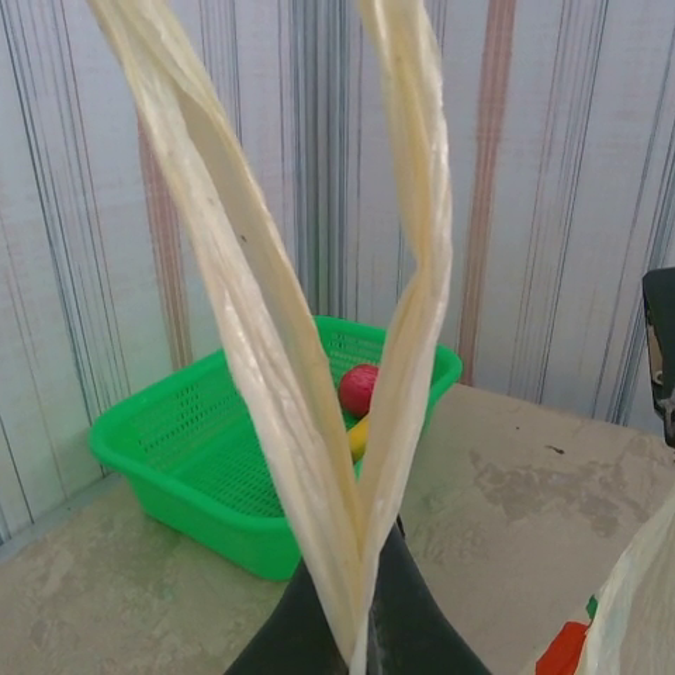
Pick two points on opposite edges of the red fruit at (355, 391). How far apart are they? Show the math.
True size ~ 6.1 cm
Edge pixels: (351, 412), (362, 364)
Size in the image = sqrt((362 - 351)**2 + (412 - 364)**2) = 49 px
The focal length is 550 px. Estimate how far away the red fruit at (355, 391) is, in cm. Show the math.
Depth = focal length * true size / size in the image = 550 * 6.1 / 49 = 68.5 cm
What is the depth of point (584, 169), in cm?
67.9
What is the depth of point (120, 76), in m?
0.547
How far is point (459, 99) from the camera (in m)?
0.725
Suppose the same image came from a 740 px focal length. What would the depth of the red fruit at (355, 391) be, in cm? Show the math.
Depth = focal length * true size / size in the image = 740 * 6.1 / 49 = 92.1 cm
